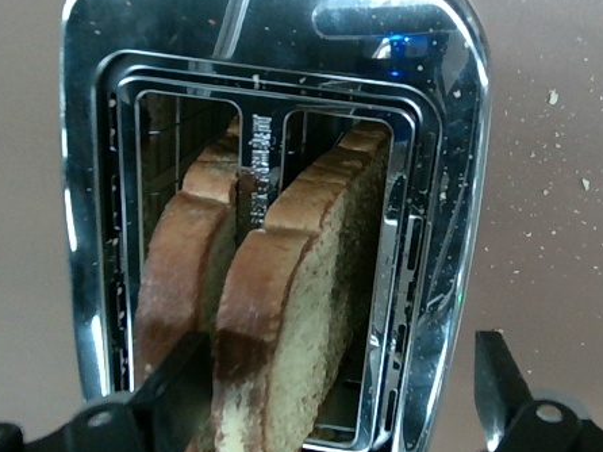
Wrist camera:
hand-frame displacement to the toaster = 3 cm left, 10 cm up, 1 cm forward
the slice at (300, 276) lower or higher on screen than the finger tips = Higher
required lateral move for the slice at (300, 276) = Left
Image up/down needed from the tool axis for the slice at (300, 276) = Up
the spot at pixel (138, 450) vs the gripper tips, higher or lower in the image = Lower
